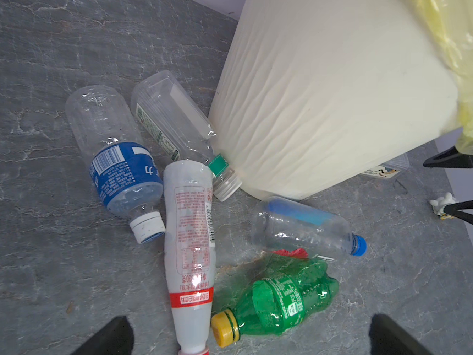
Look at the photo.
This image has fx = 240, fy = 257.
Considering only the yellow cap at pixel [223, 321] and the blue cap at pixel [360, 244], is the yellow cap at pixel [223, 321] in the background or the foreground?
The foreground.

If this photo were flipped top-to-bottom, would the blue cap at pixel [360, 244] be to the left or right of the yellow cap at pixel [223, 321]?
Right.

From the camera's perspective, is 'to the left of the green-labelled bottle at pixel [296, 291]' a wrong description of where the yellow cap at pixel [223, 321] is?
No.

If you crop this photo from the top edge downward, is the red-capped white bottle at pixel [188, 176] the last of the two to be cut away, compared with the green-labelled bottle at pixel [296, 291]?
No.

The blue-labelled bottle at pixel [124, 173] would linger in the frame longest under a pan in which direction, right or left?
Left.

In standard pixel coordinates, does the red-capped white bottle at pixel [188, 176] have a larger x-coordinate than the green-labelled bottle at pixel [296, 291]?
No.

